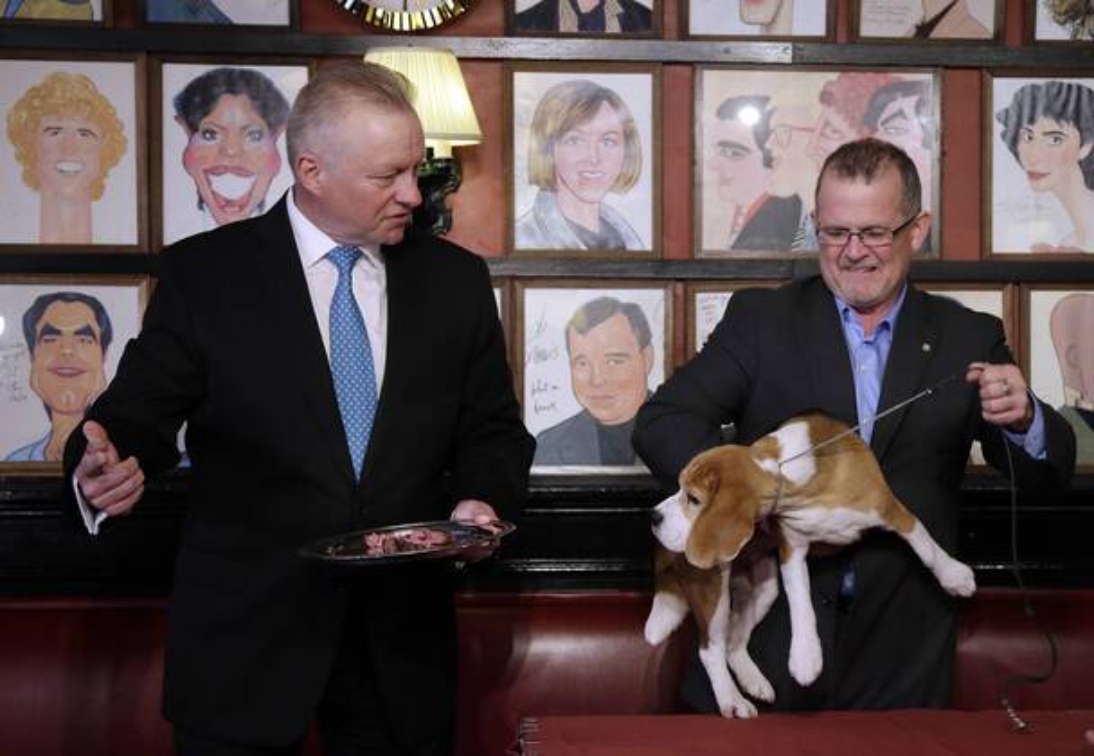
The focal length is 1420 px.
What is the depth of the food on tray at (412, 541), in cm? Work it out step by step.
Opposite edges: (365, 546), (449, 538)
True size ~ 13.6 cm
Size in the image = sqrt((449 - 365)**2 + (546 - 538)**2) = 84 px
Distance from the camera = focal length * true size / size in the image = 1420 * 13.6 / 84 = 229.9 cm
